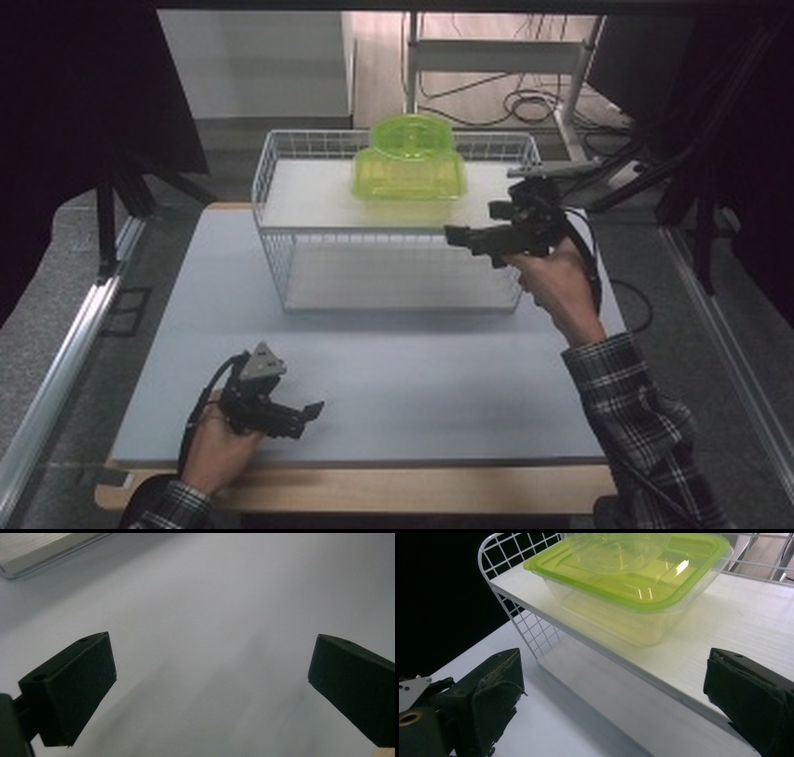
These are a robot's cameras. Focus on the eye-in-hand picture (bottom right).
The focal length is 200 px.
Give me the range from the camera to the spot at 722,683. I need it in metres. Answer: About 0.081 metres from the camera.
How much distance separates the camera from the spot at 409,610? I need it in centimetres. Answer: That's 84.0 centimetres.
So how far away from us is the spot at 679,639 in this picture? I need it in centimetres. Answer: Depth: 16.1 centimetres.
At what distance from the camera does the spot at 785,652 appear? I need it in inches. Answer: 5.5 inches from the camera.
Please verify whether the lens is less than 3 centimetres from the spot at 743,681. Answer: nope
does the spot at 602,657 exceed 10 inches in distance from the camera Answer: yep
